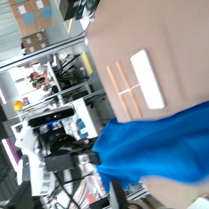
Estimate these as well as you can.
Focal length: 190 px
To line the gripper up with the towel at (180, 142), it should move 17.5cm right and 0.2cm up.
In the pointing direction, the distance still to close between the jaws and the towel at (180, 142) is 15.2cm.
